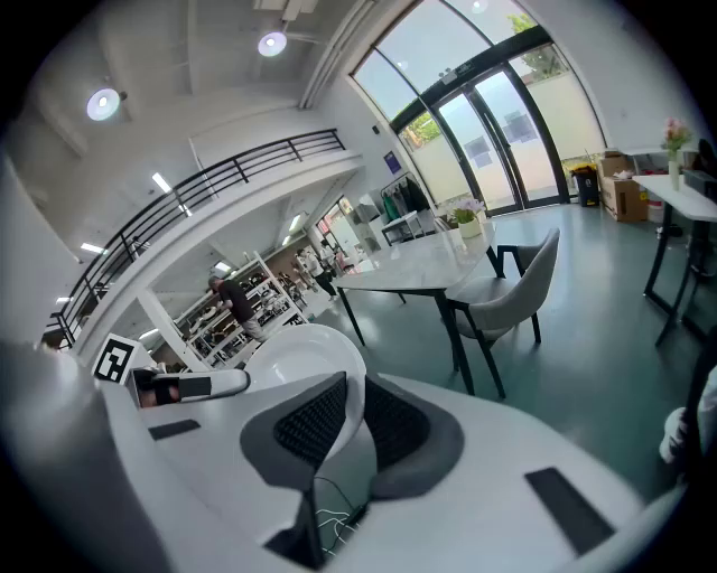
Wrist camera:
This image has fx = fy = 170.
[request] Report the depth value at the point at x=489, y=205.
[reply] 2.540 m
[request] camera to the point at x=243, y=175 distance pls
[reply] 2.461 m
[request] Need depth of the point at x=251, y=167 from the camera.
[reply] 2.529 m
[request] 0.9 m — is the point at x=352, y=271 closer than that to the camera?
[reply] No
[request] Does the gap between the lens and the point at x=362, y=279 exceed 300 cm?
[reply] No
